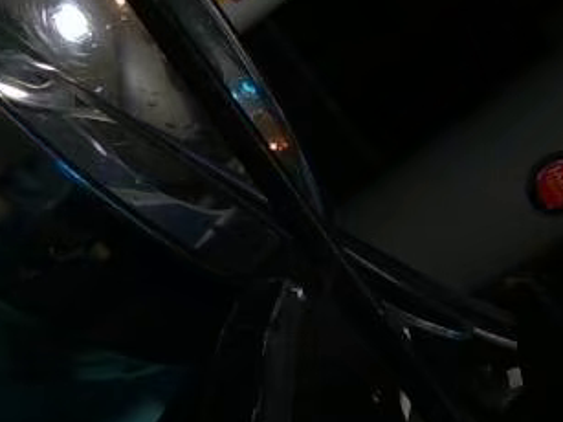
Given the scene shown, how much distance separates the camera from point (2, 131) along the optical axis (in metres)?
0.091

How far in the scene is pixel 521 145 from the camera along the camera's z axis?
1.724 ft

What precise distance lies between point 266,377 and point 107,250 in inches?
1.22

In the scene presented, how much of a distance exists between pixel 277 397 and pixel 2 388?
0.051 meters

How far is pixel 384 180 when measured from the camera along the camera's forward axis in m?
0.572

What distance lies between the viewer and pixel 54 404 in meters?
0.121

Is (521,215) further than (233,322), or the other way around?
(521,215)

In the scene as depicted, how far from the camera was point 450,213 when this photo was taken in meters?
0.541

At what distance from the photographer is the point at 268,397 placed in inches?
3.20

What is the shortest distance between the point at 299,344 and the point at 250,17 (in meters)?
0.434

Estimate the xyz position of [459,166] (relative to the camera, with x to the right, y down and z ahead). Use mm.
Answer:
(132, -33, 541)

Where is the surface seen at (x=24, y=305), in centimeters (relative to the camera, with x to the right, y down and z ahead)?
(-3.4, 1.3, 10.4)

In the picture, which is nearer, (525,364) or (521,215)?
(525,364)

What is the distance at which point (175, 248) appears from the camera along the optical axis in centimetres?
10.5

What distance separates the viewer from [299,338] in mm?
96

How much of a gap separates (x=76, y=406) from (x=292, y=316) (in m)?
0.048

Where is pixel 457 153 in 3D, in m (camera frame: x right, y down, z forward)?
(0.131, -0.043, 0.544)

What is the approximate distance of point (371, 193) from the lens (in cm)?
57.2

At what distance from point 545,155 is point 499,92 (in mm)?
64
